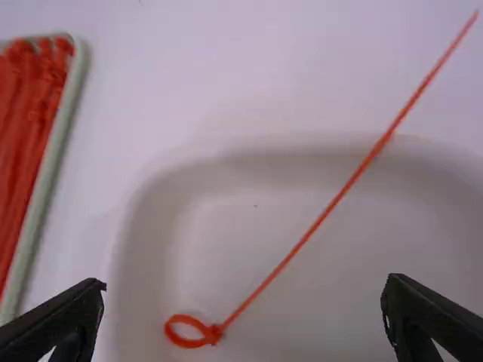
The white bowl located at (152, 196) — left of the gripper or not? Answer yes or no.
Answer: yes
